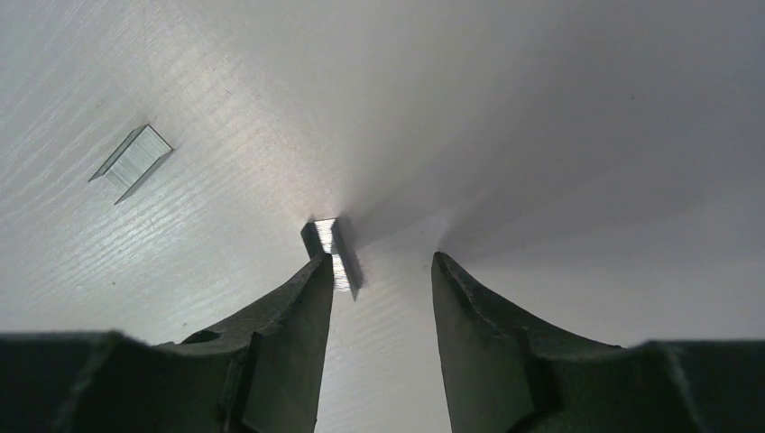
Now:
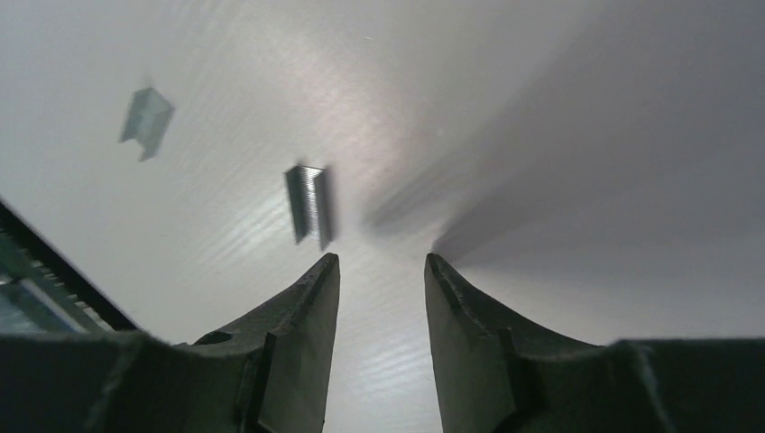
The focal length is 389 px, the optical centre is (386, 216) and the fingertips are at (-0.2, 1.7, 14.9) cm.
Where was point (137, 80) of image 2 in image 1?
[129, 117]
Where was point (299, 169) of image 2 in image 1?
[313, 224]
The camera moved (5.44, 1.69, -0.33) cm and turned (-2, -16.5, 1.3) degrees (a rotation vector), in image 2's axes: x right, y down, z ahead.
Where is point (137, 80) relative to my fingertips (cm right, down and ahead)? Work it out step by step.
Match in image 1: (129, 117)
Lens distortion: small
With the camera's turn undone = (129, 117) rotated by (2, 16.5, -1.3) degrees = (264, 120)
Parallax in x = 264 − 137 = 127 px
Pixels from centre = 264 − 386 = -122 px
Depth = (focal length × move right − pixels from centre × move ahead) ÷ parallax = (389 × 5.44 − (-122) × (-0.33)) ÷ 127 = (2116.16 − 40.26) ÷ 127 = 2075.9 ÷ 127 = 16.3 cm
Right of the camera = (x − centre x) × depth ÷ focal length = (137 − 386) × 16.3 ÷ 389 = -10.4 cm
Down from the camera = (y − centre y) × depth ÷ focal length = (80 − 216) × 16.3 ÷ 389 = -5.7 cm
Offset = (right, down, depth) − fingertips = (-10.4, -5.7, 16.3) − (-0.2, 1.7, 14.9) = (-10.2, -7.4, 1.4) cm
If I closed now, would that point be between the fingertips? no
